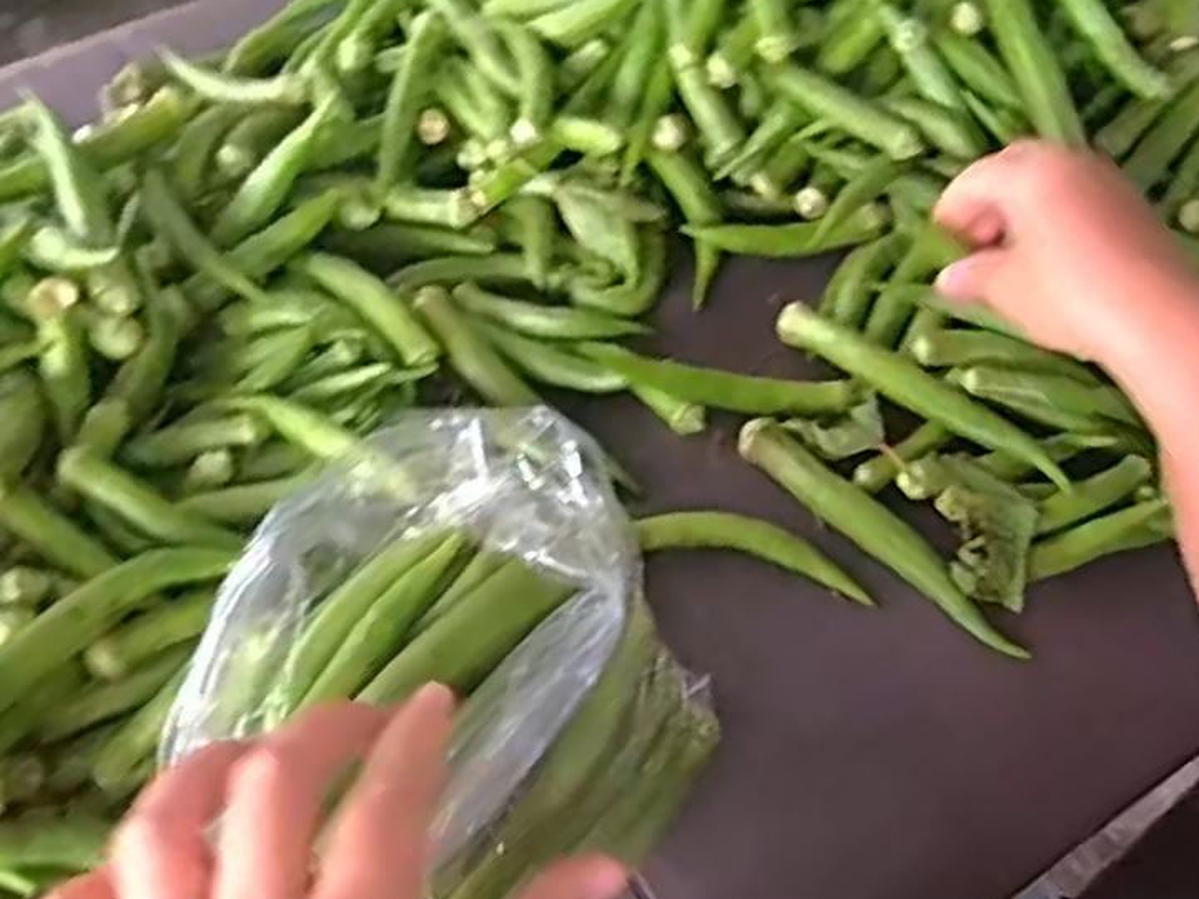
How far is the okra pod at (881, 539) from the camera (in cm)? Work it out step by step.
Opposite edges: (742, 429), (1023, 650)
Actual size: about 17.8 cm
Size in pixels = sqrt((1023 - 742)^2 + (650 - 429)^2) = 357 px
Focal length: about 1080 px
Depth = focal length * actual size / size in pixels = 1080 * 17.8 / 357 = 53.8 cm
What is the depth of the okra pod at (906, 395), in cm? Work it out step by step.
Opposite edges: (780, 314), (1063, 473)
Actual size: about 16.7 cm
Size in pixels = sqrt((1063 - 780)^2 + (473 - 314)^2) = 325 px
Depth = focal length * actual size / size in pixels = 1080 * 16.7 / 325 = 55.5 cm
